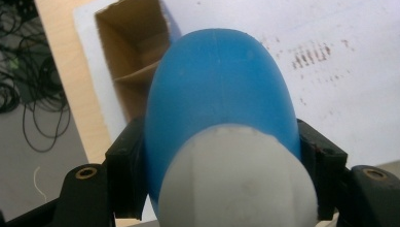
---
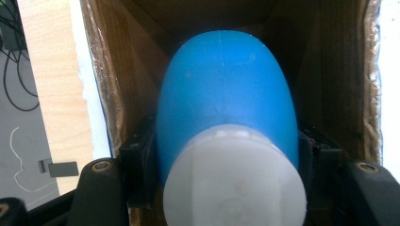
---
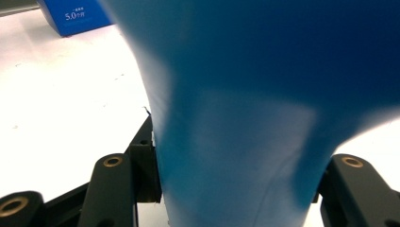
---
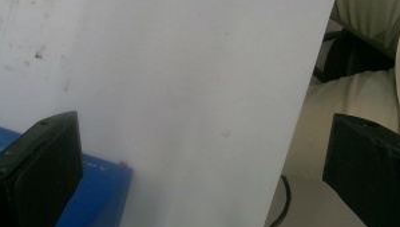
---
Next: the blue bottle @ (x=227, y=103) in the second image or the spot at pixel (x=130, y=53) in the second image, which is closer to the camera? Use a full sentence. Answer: Comparing how far the blue bottle @ (x=227, y=103) in the second image and the spot at pixel (x=130, y=53) in the second image are from the camera, the nearer is the blue bottle @ (x=227, y=103) in the second image.
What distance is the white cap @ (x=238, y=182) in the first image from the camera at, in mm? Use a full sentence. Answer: The z-distance from the camera to the white cap @ (x=238, y=182) in the first image is 52 mm.
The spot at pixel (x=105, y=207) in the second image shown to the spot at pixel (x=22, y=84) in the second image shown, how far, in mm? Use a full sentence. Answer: From the spot at pixel (x=105, y=207) in the second image shown to the spot at pixel (x=22, y=84) in the second image shown it is 1455 mm.
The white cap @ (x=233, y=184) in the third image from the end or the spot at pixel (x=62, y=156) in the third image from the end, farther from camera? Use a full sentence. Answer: Comparing the spot at pixel (x=62, y=156) in the third image from the end and the white cap @ (x=233, y=184) in the third image from the end, the more distant object is the spot at pixel (x=62, y=156) in the third image from the end.
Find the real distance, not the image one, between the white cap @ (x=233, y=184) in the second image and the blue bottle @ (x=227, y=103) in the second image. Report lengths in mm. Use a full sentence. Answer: The 3D distance between the white cap @ (x=233, y=184) in the second image and the blue bottle @ (x=227, y=103) in the second image comes to 27 mm.
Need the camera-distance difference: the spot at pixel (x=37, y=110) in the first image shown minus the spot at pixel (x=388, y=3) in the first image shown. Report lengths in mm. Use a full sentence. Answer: Along the viewing axis, the spot at pixel (x=37, y=110) in the first image shown lies beyond the spot at pixel (x=388, y=3) in the first image shown by 959 mm.
